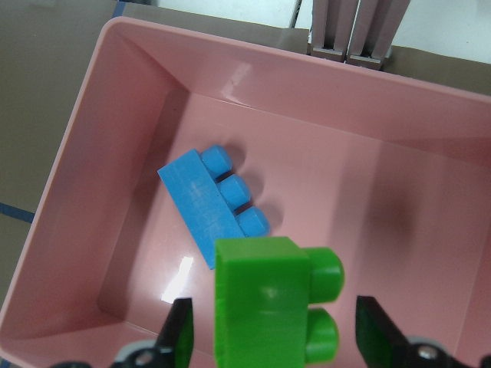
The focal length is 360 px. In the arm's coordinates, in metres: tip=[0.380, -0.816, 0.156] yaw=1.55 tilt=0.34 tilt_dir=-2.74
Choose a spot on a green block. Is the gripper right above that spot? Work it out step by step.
Green block: at (268, 279)
Spot straight below the gripper: (273, 312)
Error right in the image ≈ 0.001 m
Error up in the image ≈ 0.015 m
Image right, in the arm's axes = (cos(yaw), sin(yaw)) = (cos(1.55), sin(1.55)) = (0.021, 1.000)
Image up, in the arm's axes = (-sin(yaw), cos(yaw)) = (-1.000, 0.021)
Move = error right · image right + error up · image up = 0.001 · (0.021, 1.000) + 0.015 · (-1.000, 0.021) = (-0.015, 0.001) m
New position = tip + move = (0.380, -0.816) + (-0.015, 0.001) = (0.365, -0.815) m
Length of the move = √((-0.015)² + 0.001²) = 0.015 m
Lined up (within 0.02 m)? 0.015 < 0.02, so yes
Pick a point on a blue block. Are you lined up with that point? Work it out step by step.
Blue block: at (207, 201)
Spot straight below the gripper: (273, 312)
Error right in the image ≈ -0.059 m
Error up in the image ≈ 0.069 m
Image right, in the arm's axes = (cos(yaw), sin(yaw)) = (cos(1.55), sin(1.55)) = (0.021, 1.000)
Image up, in the arm's axes = (-sin(yaw), cos(yaw)) = (-1.000, 0.021)
Move = error right · image right + error up · image up = -0.059 · (0.021, 1.000) + 0.069 · (-1.000, 0.021) = (-0.070, -0.058) m
New position = tip + move = (0.380, -0.816) + (-0.070, -0.058) = (0.310, -0.874) m
Length of the move = √((-0.070)² + (-0.058)²) = 0.091 m
Lined up (within 0.02 m)? 0.091 ≥ 0.02, so no
